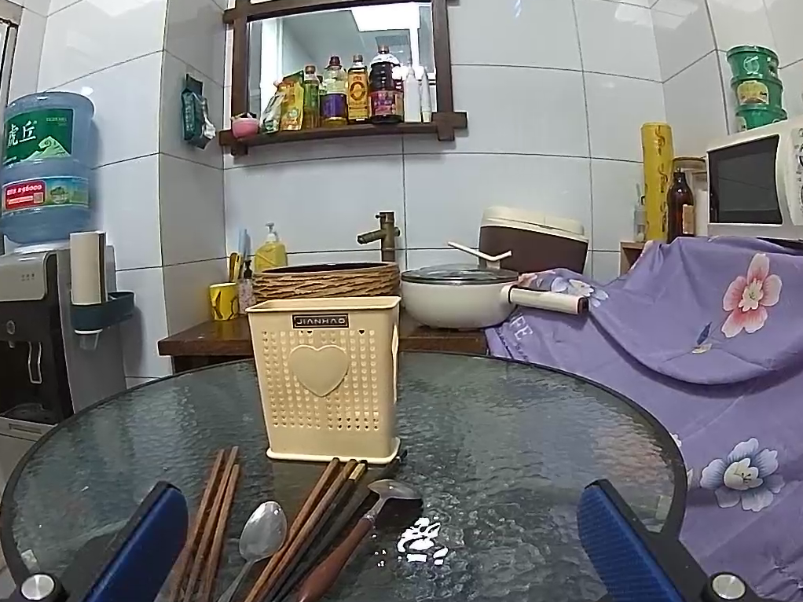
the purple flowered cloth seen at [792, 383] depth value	52.8 cm
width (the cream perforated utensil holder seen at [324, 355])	13.4 cm
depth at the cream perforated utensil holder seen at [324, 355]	44.6 cm
